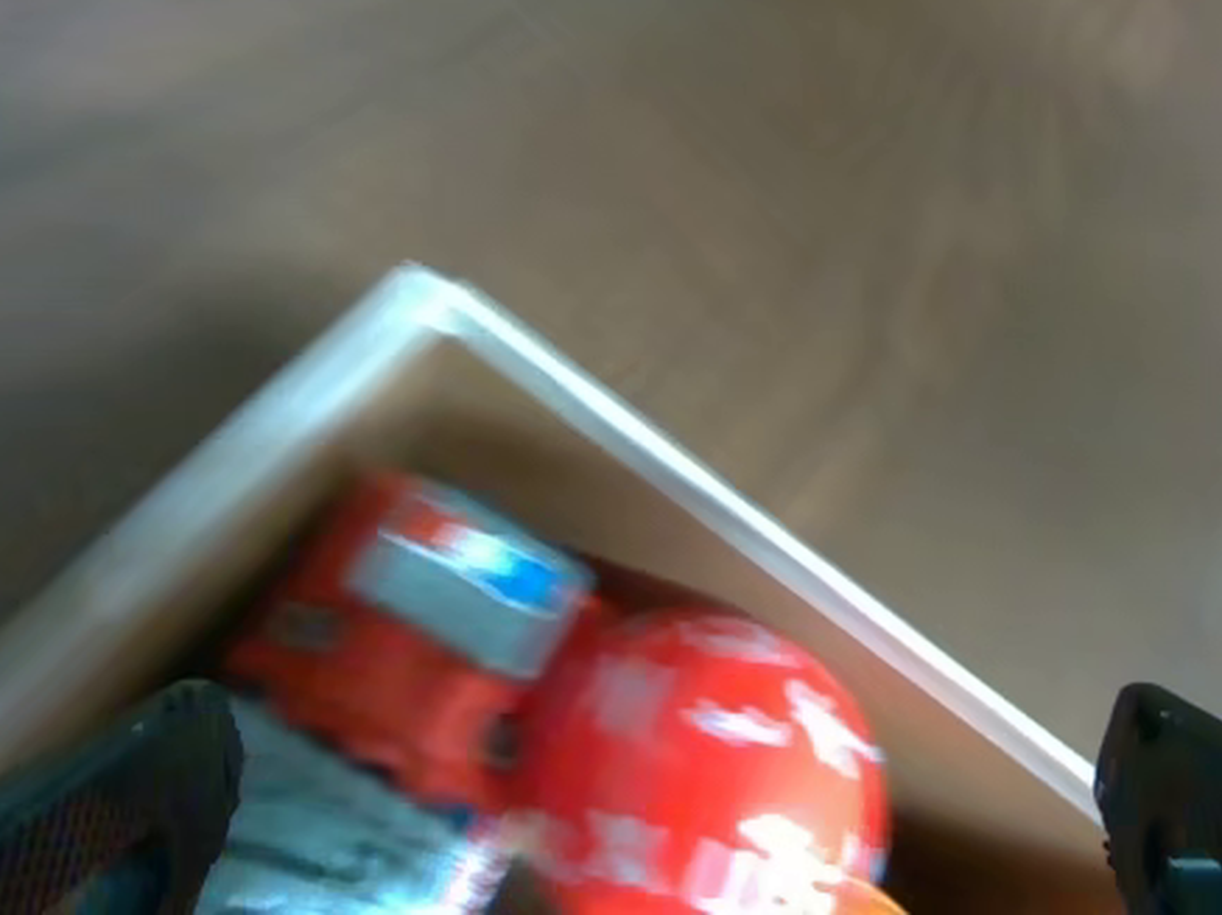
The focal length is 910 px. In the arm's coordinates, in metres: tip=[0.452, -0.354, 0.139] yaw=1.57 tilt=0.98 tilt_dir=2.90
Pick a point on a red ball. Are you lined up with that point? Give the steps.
Red ball: pixel (706, 798)
Going straight down, the gripper lands at: (510, 791)
Error right in the picture ≈ 0.028 m
Error up in the picture ≈ -0.001 m
Picture right, in the arm's axes = (cos(yaw), sin(yaw)) = (cos(1.57), sin(1.57)) = (0.001, 1.000)
Picture up, in the arm's axes = (-sin(yaw), cos(yaw)) = (-1.000, 0.001)
Move = error right × picture right + error up × picture up = 0.028 × (0.001, 1.000) + (-0.001) × (-1.000, 0.001) = (0.001, 0.028) m
Target = tip + move = (0.452, -0.354) + (0.001, 0.028) = (0.453, -0.326) m
Length of the move = √(0.001² + 0.028²) = 0.028 m
Lined up (within 0.02 m)? 0.028 ≥ 0.02, so no
